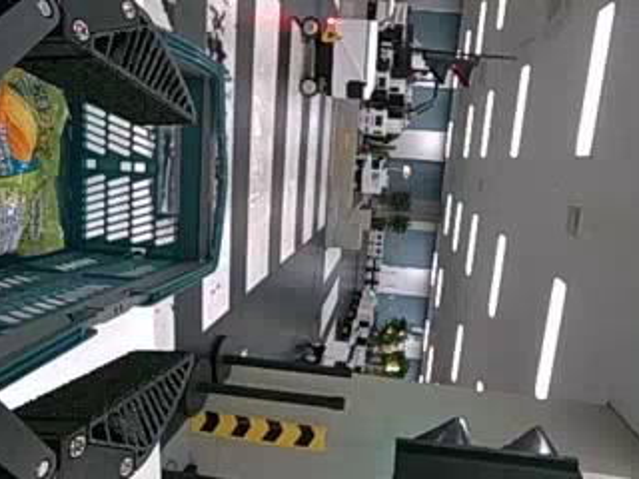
**Say whether the spot at pixel 550,64 is located less than 790 centimeters from the camera that shot this.**
Yes

**Of the spot at pixel 14,96 and the spot at pixel 408,256, which sits deeper in the scene? Tell me briefly.**
It's the spot at pixel 408,256.

**Camera distance of the spot at pixel 404,154? I need it in centimetres. Tell me briefly.**
Its depth is about 1214 centimeters.

**Based on this photo, what's the distance between the spot at pixel 454,58 and the spot at pixel 442,58? I need it in centimetres. Tell me briefly.**
Looks like 16 centimeters.

**Given the spot at pixel 284,404 and the spot at pixel 442,58, return the one farther from the camera. Tell me briefly.**
The spot at pixel 442,58.

**What's the range from the camera to the spot at pixel 454,58? I need it in centimetres. Tell me briefly.**
About 586 centimeters.

**Kindly provide the distance between the spot at pixel 550,64 and the spot at pixel 408,256. I need it in centimetres. Tell me briefly.**
approx 793 centimeters

**Can you measure the spot at pixel 284,404 to the spot at pixel 14,96? I need it in centimetres. Tell me briefly.**
They're about 264 centimeters apart.

